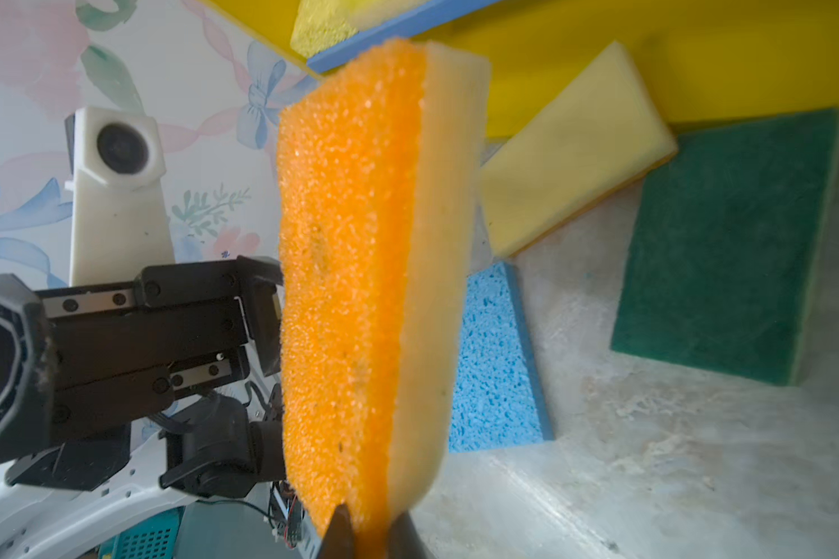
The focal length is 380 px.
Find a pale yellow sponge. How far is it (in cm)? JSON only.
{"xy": [596, 139], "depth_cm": 22.0}
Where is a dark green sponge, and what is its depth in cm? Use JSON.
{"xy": [711, 310], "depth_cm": 18.1}
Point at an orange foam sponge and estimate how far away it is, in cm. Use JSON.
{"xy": [378, 149], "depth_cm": 6.3}
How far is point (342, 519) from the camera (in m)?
0.084
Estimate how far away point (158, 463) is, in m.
0.353
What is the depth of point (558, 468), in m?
0.239
